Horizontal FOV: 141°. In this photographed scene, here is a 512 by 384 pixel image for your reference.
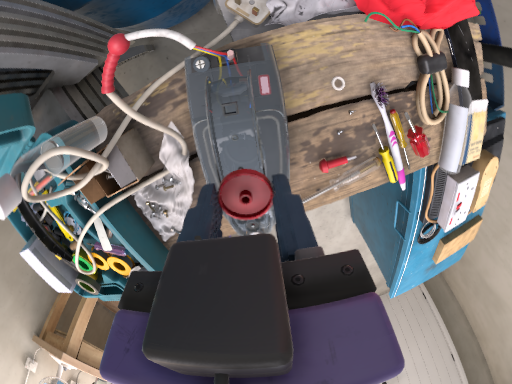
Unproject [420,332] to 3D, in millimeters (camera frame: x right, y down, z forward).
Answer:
(1597, 1364, 1230)

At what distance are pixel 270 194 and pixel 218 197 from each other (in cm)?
3.9

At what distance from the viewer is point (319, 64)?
184 mm

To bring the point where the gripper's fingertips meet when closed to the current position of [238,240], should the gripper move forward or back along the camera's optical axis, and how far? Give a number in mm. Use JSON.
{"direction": "back", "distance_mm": 104}

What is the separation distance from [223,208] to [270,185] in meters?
0.04

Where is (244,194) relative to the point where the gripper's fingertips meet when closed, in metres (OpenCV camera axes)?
(-0.001, 0.000, -0.010)

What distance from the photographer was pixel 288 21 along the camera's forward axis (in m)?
0.17

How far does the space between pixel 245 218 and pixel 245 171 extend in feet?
0.13

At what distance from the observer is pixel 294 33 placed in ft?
0.54

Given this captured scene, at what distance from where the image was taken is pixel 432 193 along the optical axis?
338 mm

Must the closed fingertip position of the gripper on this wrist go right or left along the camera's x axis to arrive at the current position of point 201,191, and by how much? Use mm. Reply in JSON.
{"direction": "left", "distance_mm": 31}

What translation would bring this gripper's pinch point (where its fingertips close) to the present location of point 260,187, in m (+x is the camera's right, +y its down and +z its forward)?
(0.011, -0.005, -0.005)

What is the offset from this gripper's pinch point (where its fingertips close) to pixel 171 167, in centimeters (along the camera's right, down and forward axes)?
(-9.2, -3.1, 7.1)

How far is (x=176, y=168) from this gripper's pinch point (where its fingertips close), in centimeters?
11.5

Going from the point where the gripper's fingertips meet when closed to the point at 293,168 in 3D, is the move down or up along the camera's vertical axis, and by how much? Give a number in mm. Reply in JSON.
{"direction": "up", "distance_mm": 31}

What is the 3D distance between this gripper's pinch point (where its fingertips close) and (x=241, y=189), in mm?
7

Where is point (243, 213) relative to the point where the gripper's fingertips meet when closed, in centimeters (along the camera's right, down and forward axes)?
(-0.2, 1.5, 0.8)

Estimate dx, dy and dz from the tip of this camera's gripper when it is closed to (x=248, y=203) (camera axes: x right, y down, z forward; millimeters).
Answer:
(2, 7, -6)

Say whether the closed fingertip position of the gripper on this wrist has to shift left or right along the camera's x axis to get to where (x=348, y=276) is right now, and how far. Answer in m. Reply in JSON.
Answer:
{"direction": "right", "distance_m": 0.039}

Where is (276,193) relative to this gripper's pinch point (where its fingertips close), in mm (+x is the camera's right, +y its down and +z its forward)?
(20, -1, -30)
